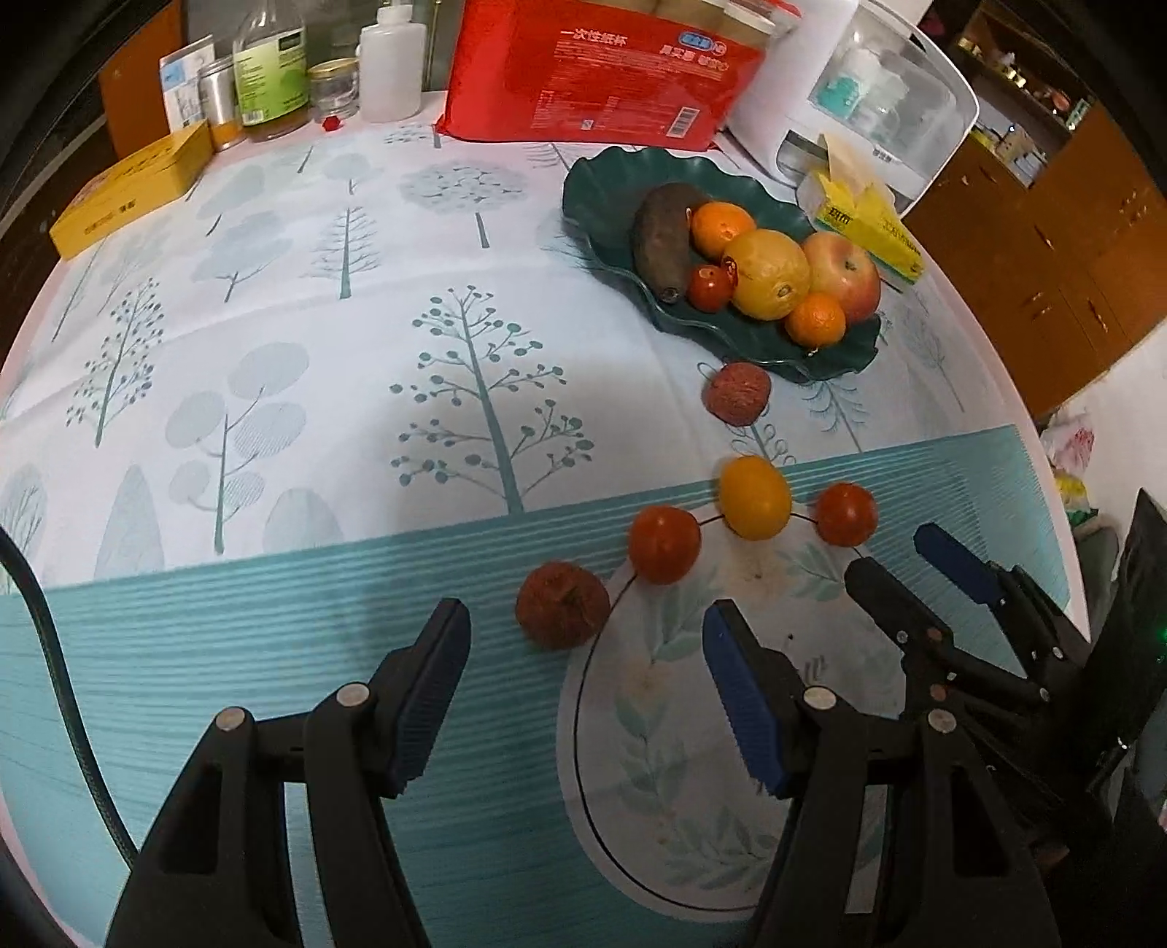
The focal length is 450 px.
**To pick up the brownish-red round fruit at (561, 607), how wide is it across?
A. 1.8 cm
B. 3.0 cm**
B. 3.0 cm

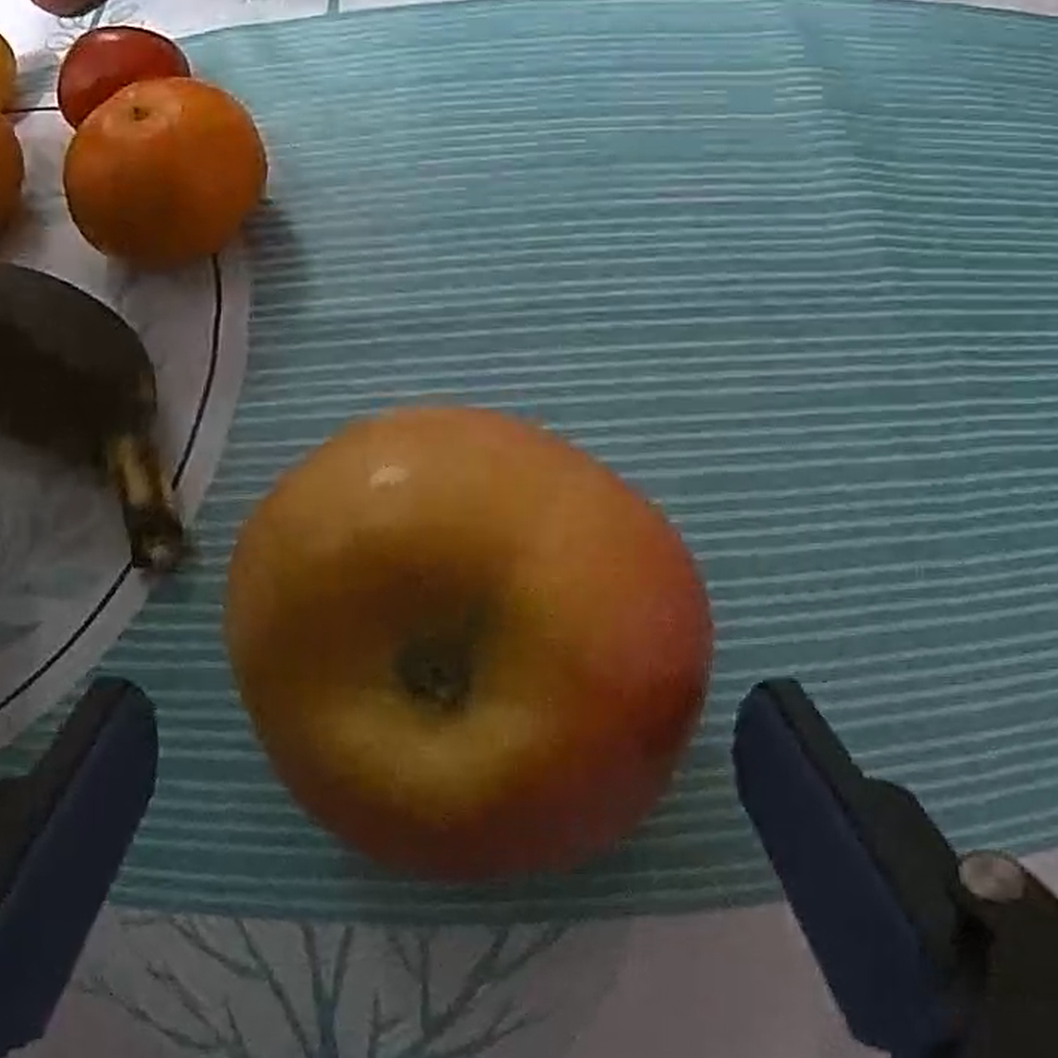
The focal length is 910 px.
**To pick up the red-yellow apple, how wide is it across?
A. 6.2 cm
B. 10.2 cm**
A. 6.2 cm

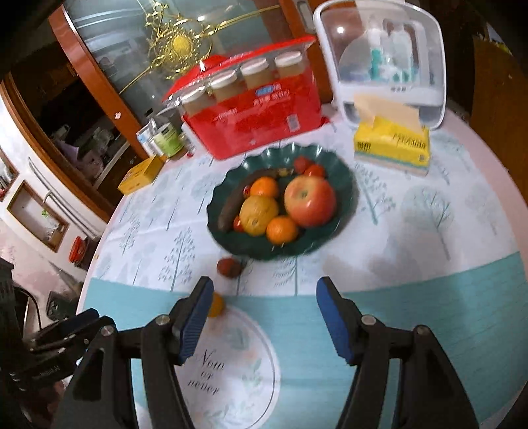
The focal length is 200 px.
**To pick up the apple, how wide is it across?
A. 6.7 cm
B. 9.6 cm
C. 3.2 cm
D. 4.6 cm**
A. 6.7 cm

